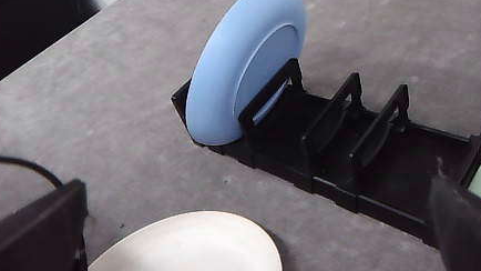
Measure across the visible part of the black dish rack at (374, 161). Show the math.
Physical size ~ 22.6 cm
Edges: (262, 89), (471, 178)
Apparent size = sqrt((471 - 262)**2 + (178 - 89)**2) = 227 px
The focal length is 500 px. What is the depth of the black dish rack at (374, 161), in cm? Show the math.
Distance = focal length * physical size / apparent size = 500 * 22.6 / 227 = 49.8 cm
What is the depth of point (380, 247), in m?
0.45
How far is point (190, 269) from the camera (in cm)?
48.5
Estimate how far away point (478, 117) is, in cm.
53.0
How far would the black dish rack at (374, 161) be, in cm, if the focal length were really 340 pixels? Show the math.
Distance = focal length * physical size / apparent size = 340 * 22.6 / 227 = 33.9 cm
